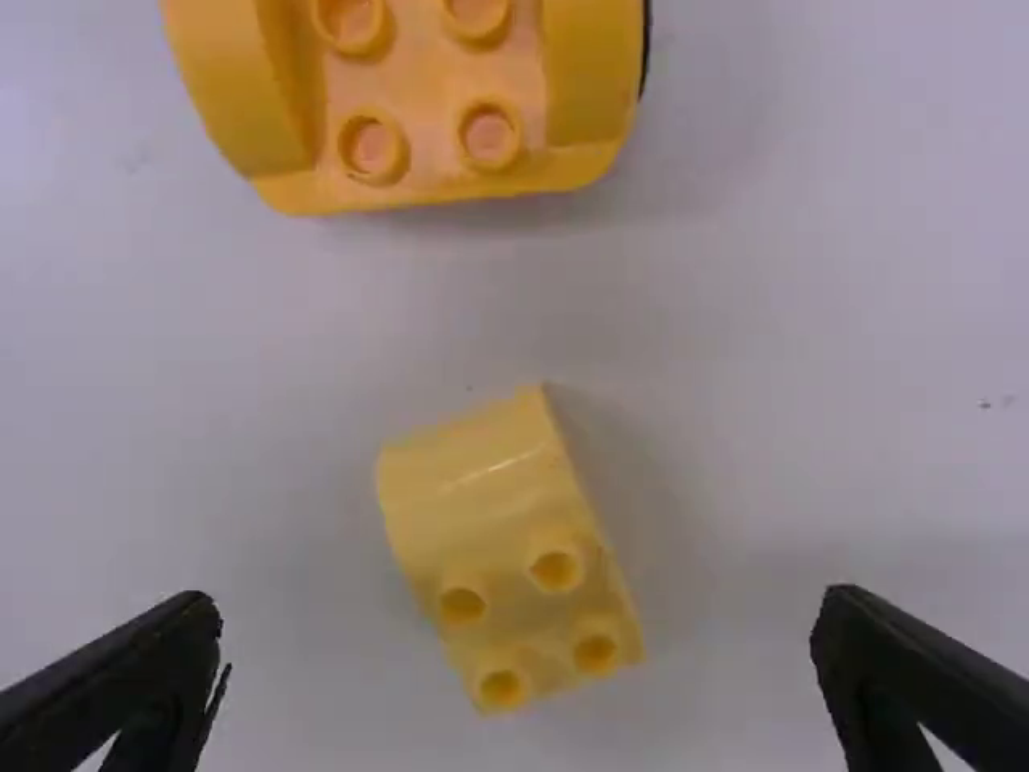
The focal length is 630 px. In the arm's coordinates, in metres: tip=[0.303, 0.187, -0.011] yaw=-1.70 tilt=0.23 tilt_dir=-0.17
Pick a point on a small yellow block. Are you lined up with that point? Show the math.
Small yellow block: pixel (515, 557)
Where the gripper would land: (520, 612)
Gap right in the picture ≈ -0.001 m
Gap up in the picture ≈ 0.010 m
Picture right, in the arm's axes = (cos(yaw), sin(yaw)) = (cos(-1.70), sin(-1.70)) = (-0.129, -0.992)
Picture up, in the arm's axes = (-sin(yaw), cos(yaw)) = (0.992, -0.129)
Move = gap right × picture right + gap up × picture up = -0.001 × (-0.129, -0.992) + 0.010 × (0.992, -0.129) = (0.010, 0.000) m
Goal = tip + move = (0.303, 0.187) + (0.010, 0.000) = (0.313, 0.187) m
Length of the move = √(0.010² + 0.000²) = 0.010 m
Lined up (within 0.02 m)? 0.010 < 0.02, so yes
